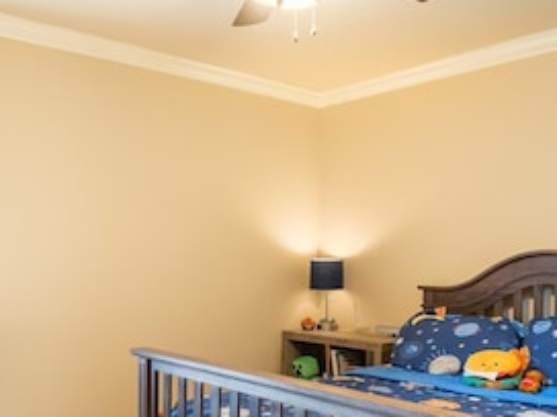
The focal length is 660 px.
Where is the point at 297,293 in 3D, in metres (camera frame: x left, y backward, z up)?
(-0.12, -4.56, -0.59)

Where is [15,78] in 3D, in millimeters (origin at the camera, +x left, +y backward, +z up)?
(1326, -3230, 653)

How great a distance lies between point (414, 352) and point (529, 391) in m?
0.61

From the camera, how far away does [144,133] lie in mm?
3751

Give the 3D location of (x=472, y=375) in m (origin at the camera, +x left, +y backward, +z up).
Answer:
(-0.89, -3.18, -0.79)

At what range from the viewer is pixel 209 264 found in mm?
4024

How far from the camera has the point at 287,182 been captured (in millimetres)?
4540

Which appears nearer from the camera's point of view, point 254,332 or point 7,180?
point 7,180

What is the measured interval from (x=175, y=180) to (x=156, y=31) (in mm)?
874

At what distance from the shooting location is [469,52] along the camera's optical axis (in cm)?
396

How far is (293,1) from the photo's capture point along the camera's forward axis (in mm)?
2096

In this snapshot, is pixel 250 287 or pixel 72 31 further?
pixel 250 287

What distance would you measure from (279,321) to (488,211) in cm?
146

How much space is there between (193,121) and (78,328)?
143 cm

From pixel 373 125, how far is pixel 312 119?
47 cm

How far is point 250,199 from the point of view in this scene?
4.29 metres

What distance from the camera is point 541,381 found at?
3.06m

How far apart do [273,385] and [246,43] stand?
2.14 metres

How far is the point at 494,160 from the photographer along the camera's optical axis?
12.8ft

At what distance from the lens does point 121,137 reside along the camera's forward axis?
11.9 feet

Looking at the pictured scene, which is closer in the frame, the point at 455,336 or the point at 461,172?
the point at 455,336
